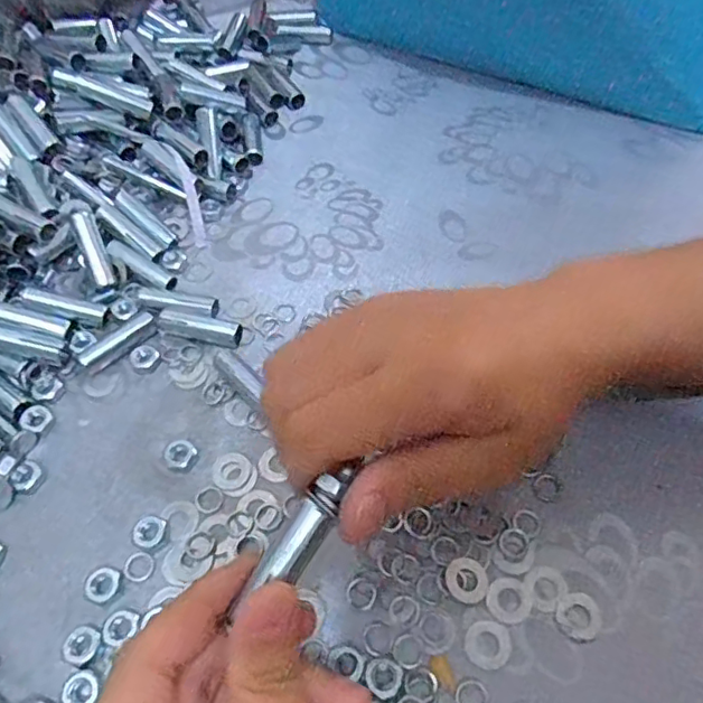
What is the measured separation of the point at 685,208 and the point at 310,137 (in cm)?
22.2

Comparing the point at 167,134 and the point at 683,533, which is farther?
the point at 167,134

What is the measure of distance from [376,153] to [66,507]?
0.26 metres

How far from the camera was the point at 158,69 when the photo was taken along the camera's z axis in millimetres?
389

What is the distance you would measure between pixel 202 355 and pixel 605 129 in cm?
28.6

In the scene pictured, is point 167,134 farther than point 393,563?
Yes

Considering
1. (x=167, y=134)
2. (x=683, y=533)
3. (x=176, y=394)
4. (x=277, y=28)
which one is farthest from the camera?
(x=277, y=28)

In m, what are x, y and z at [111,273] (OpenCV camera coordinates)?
(-0.121, -0.039, 0.317)

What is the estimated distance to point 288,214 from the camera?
0.35 meters

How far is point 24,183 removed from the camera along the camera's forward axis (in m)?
0.32

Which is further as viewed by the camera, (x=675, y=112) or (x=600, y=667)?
(x=675, y=112)

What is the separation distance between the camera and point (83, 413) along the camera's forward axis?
0.28 m

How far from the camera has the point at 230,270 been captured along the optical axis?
331mm

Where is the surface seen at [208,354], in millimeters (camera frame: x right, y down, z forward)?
(-68, 1, 300)

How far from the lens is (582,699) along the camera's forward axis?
8.50 inches

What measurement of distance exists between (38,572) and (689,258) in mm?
290

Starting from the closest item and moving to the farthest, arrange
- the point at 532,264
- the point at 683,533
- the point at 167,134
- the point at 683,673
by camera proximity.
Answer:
the point at 683,673
the point at 683,533
the point at 532,264
the point at 167,134

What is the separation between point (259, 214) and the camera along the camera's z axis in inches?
14.00

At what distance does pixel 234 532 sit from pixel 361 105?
28.7 cm

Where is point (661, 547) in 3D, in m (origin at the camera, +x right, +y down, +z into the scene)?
(0.120, 0.076, 0.243)

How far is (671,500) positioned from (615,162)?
21.0 centimetres

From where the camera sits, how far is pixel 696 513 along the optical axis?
0.25m

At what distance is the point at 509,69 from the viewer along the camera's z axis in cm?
40.9
